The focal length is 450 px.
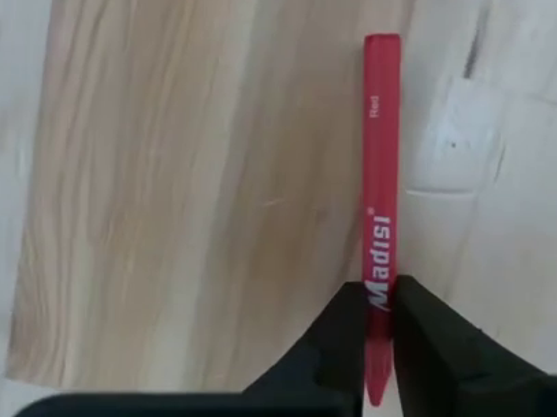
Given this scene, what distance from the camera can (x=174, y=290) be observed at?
9.9 centimetres

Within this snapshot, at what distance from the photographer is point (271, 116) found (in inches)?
3.41

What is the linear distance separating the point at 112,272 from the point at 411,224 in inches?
2.53

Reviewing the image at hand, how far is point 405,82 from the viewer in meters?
0.083

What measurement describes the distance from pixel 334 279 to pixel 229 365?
3.2 cm

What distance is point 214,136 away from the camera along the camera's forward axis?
3.50 inches

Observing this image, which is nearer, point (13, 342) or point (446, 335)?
point (446, 335)

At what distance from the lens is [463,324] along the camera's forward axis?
2.90 inches

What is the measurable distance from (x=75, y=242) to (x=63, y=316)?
0.060ft

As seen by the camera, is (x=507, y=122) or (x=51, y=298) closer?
(x=507, y=122)

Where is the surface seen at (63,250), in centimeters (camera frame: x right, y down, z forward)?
(-4.5, 0.9, 9.9)

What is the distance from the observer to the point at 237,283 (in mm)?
97

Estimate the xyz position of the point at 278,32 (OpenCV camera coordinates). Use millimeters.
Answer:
(0, -32, 83)

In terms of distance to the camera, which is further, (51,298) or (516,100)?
(51,298)

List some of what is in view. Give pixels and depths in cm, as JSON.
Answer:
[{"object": "red crayon", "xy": [379, 181], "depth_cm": 8.7}]

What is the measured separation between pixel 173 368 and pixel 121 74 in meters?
0.065

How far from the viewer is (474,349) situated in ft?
0.211

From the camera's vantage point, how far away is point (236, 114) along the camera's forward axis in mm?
87
